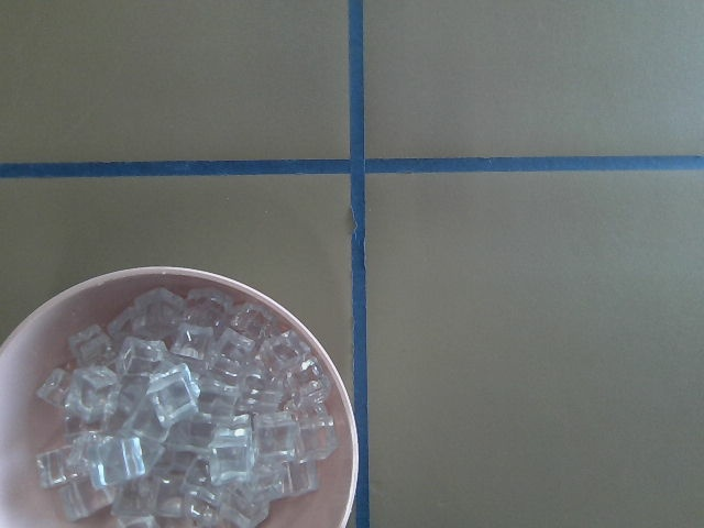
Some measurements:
Q1. what depth is point <317, 457> at
Tell me briefly.
A1. I'd say 31.1 centimeters.

Q2. How far back from the lens is point <252, 326>? Tell me briefly.
A2. Around 31.1 centimeters.

Q3. What depth does the camera see point <598, 404> at? Tell me briefly.
A3. Roughly 37.3 centimeters.

Q4. Measure the straight-line distance from point <252, 326> to point <317, 457>. Tell me briefly.
A4. Straight line: 8.9 centimeters.

Q5. Tell me the distance between point <365, 488> and point <642, 496>. Tell me briefly.
A5. Around 20.7 centimeters, point to point.

Q6. Report the depth value at point <455, 55>. Tell me briefly.
A6. Maybe 35.7 centimeters.

